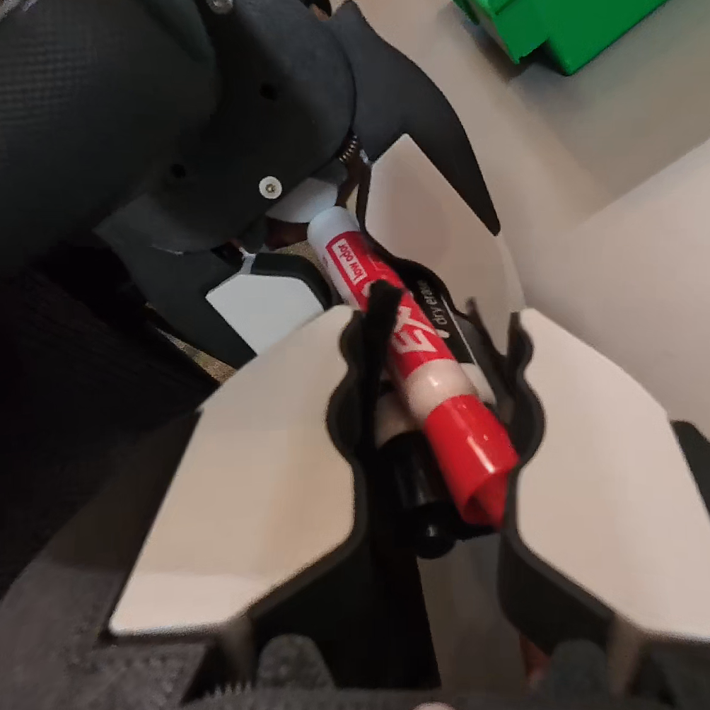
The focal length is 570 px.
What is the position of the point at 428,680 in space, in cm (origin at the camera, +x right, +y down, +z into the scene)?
(3.5, 14.8, 25.9)

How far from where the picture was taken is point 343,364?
0.355ft

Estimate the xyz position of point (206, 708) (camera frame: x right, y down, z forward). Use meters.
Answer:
(-0.013, 0.032, 0.055)

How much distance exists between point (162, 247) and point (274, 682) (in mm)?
125

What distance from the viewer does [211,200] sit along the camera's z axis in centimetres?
15.4

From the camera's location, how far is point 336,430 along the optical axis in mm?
98

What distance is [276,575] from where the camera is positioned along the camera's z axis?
0.07 m

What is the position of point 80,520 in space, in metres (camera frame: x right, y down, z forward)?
(-0.035, 0.022, 0.081)

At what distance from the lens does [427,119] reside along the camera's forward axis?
149mm

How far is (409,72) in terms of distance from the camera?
0.14 m

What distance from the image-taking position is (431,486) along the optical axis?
12.3 cm

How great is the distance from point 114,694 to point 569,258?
0.20 meters

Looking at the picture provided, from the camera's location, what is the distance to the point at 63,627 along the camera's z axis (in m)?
0.07

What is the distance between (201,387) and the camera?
38.1 centimetres
